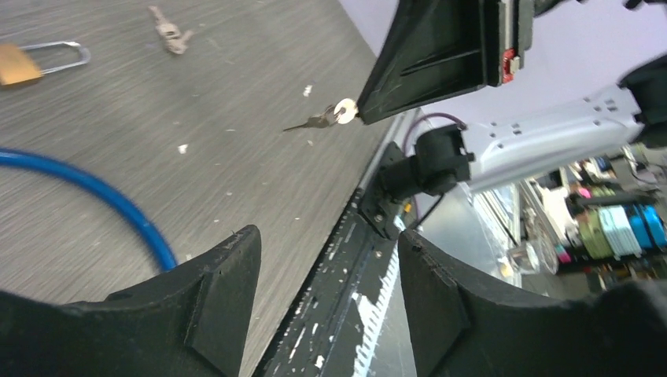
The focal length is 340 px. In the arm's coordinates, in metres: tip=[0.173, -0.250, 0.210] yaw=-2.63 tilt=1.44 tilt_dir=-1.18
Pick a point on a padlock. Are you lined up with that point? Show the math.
Padlock: at (21, 71)
Where the gripper would land if lowered straight down: (161, 299)
Error right in the image ≈ -0.141 m
Error up in the image ≈ 0.137 m
Image right, in the arm's axes = (cos(yaw), sin(yaw)) = (cos(-2.63), sin(-2.63)) = (-0.872, -0.490)
Image up, in the arm's axes = (-sin(yaw), cos(yaw)) = (0.490, -0.872)
Move = error right * image right + error up * image up = -0.141 * (-0.872, -0.490) + 0.137 * (0.490, -0.872) = (0.190, -0.050) m
New position = tip + move = (0.173, -0.250) + (0.190, -0.050) = (0.363, -0.300) m
Length of the move = sqrt(0.190^2 + (-0.050)^2) = 0.196 m
Lined up (within 0.02 m)? 0.196 >= 0.02, so no
